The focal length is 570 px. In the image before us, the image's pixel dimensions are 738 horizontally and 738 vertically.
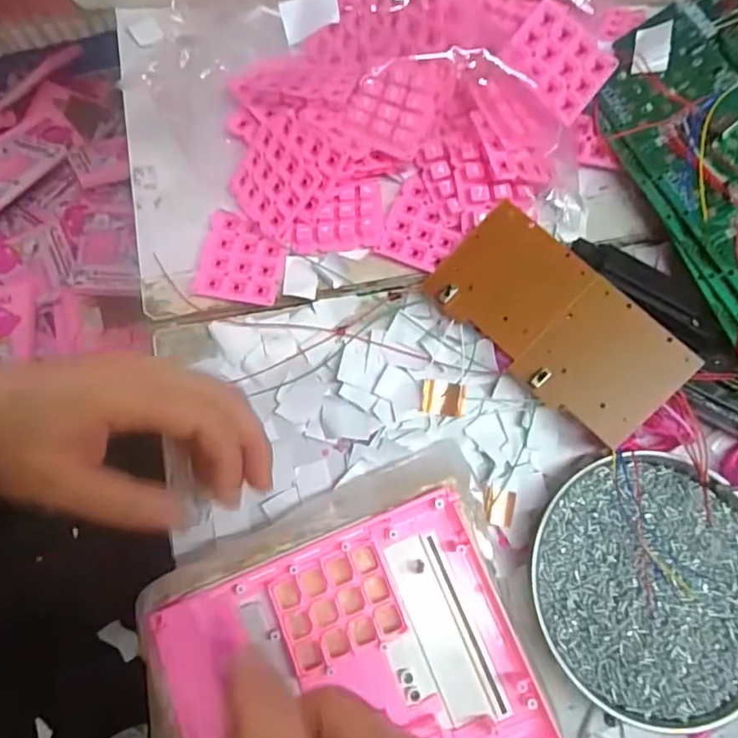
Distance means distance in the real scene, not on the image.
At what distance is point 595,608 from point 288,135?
33.0 centimetres

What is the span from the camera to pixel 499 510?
329 mm

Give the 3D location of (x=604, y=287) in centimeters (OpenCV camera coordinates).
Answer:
(13.5, -4.7, 32.6)

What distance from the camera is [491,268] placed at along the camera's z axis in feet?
1.122

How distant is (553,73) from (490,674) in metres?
0.340

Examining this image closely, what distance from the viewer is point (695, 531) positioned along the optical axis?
0.324 meters

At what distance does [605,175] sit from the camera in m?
0.381

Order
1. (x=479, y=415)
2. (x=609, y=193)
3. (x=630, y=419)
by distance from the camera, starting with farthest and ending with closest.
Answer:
(x=609, y=193)
(x=479, y=415)
(x=630, y=419)

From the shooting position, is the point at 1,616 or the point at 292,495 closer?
the point at 292,495

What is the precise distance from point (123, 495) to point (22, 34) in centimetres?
118.8

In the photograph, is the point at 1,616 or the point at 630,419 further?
the point at 1,616

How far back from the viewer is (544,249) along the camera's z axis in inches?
13.23

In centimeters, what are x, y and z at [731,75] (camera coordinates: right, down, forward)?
(21.8, -17.7, 34.2)

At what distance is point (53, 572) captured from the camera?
387 millimetres

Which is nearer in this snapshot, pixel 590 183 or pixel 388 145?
pixel 388 145

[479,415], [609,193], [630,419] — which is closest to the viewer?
[630,419]

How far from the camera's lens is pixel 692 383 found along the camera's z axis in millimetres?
326

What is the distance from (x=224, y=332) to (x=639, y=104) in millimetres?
302

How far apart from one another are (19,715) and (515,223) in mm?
429

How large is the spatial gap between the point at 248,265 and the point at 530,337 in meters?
0.176

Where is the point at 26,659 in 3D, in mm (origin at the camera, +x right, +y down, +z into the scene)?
(-221, 187, 367)

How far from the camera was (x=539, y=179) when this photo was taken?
35.2 centimetres

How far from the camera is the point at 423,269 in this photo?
0.355m
